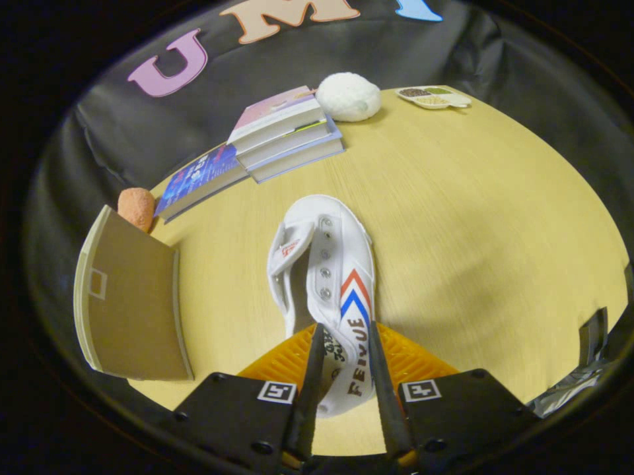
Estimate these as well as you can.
**Any idea how far the point at (223, 243) is from the point at (500, 343) in inches? No need to be exact. Answer in JSON.**
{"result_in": 15}

**From the camera, how far is the point at (309, 337) in inches? No need to be exact. Answer in JSON.**
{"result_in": 5}

**What is the distance between the point at (187, 221) and the point at (433, 117), measured point to point in inches? No need to be exact. Answer in JSON.**
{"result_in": 22}

**The point at (500, 343): less than 9 inches from camera? Answer in JSON.**
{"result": true}

**Tell me how far into the scene the point at (364, 297) sits, measured from the camera. [inches] No need to be exact. Answer in JSON.**
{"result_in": 6}

**Length of the straight line joining the point at (364, 297) and the point at (309, 337) in inches? No need to be exact. Answer in JSON.**
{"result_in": 2}

